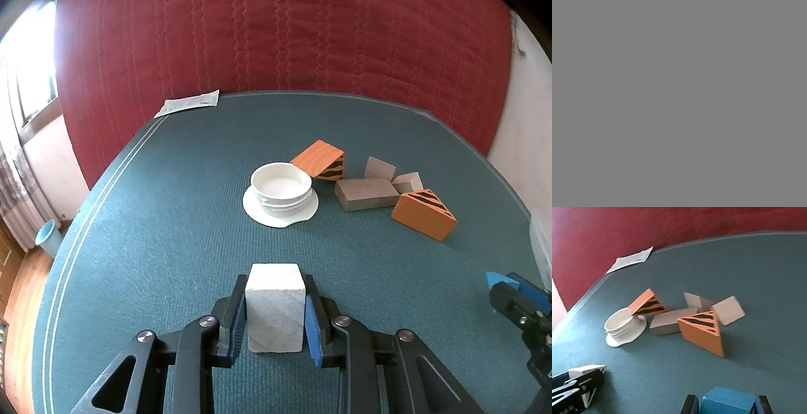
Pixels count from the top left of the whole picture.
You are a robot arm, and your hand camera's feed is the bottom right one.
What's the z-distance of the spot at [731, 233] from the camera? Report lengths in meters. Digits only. 0.478
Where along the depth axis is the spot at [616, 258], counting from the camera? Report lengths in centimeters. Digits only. 63.4
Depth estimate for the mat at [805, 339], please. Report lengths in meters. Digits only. 0.158
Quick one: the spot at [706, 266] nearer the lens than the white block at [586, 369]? No.
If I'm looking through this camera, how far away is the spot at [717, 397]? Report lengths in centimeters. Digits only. 10.3
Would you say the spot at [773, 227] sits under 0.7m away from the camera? Yes.
